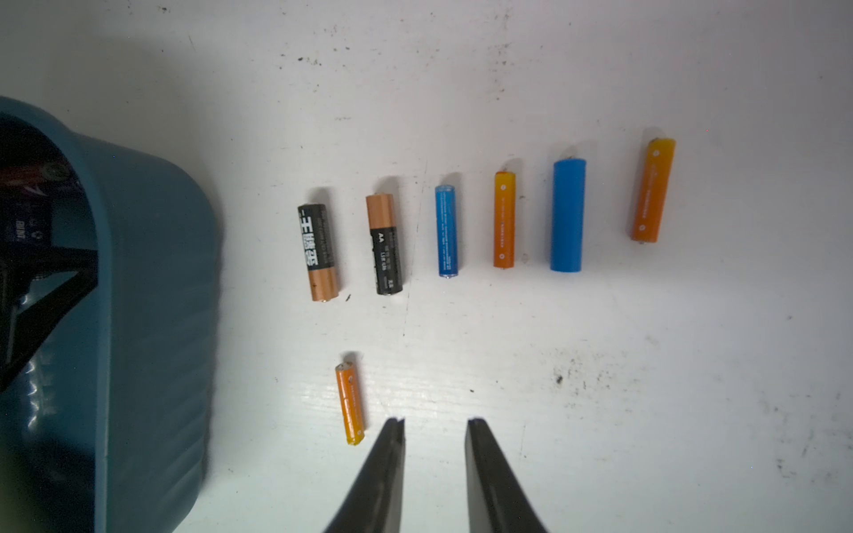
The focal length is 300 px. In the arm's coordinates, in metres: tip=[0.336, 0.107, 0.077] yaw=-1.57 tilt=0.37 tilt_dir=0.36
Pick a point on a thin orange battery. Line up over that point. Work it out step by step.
Thin orange battery: pixel (348, 380)
Spot straight below the gripper: (445, 347)
Offset right in the image: about -0.055 m
Offset up in the image: about -0.020 m
Image right, in the arm's axes = (cos(yaw), sin(yaw)) = (cos(-1.57), sin(-1.57)) = (0.001, -1.000)
Image up, in the arm's axes = (-sin(yaw), cos(yaw)) = (1.000, 0.001)
Move = offset right * image right + offset up * image up = -0.055 * (0.001, -1.000) + (-0.020) * (1.000, 0.001) = (-0.020, 0.055) m
Goal = tip + move = (0.336, 0.107) + (-0.020, 0.055) = (0.316, 0.162) m
Distance to move = sqrt((-0.020)^2 + 0.055^2) = 0.059 m
Lined up to begin with (within 0.02 m)? 0.059 >= 0.02, so no
